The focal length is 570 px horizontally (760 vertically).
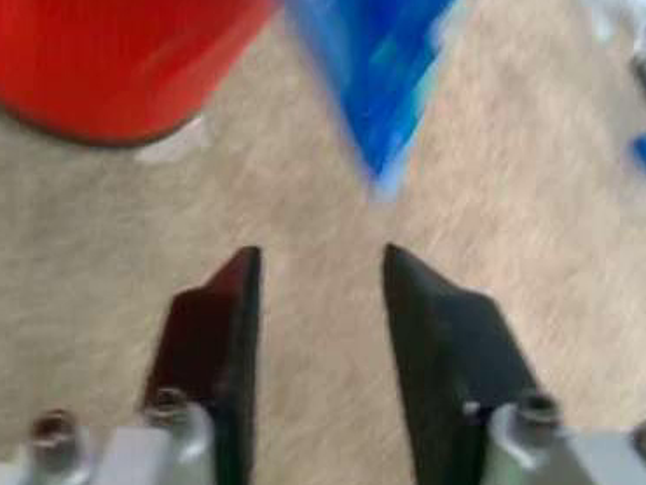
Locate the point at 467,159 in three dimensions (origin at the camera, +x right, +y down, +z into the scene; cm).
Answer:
(13.8, -5.9, 56.4)

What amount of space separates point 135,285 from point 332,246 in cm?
15.7

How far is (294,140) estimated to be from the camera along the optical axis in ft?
1.531

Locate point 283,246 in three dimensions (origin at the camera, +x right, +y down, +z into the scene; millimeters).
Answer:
(-29, 3, 422)

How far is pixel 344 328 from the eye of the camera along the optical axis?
0.420 meters

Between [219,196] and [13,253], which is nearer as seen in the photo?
[13,253]

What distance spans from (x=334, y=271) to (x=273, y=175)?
7.3 cm

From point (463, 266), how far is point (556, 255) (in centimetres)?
12.6

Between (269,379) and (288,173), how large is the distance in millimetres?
135

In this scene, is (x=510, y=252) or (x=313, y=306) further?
(x=510, y=252)

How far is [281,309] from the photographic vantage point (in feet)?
1.311

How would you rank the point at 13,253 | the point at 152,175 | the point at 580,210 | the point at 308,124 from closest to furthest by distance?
the point at 13,253 → the point at 152,175 → the point at 308,124 → the point at 580,210

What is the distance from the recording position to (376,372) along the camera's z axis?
0.419 m

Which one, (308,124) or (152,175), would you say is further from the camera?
(308,124)

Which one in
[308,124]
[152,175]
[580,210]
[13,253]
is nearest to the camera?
[13,253]

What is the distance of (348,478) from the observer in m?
0.374

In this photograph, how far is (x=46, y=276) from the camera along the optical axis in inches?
12.92

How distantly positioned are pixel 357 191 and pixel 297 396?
0.156 m

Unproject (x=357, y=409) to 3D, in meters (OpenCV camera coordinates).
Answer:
(0.024, 0.088, 0.398)

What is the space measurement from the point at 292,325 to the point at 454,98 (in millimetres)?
288

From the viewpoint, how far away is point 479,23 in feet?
2.173

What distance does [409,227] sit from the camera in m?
0.493

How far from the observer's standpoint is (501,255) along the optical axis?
537mm
